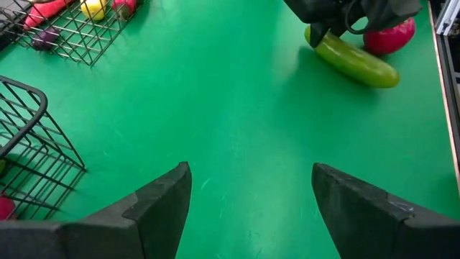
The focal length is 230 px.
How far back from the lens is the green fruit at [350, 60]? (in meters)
It's 0.350 m away.
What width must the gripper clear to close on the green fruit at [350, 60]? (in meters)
It measures about 0.042 m.
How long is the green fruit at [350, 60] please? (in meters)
Best guess, 0.127 m.
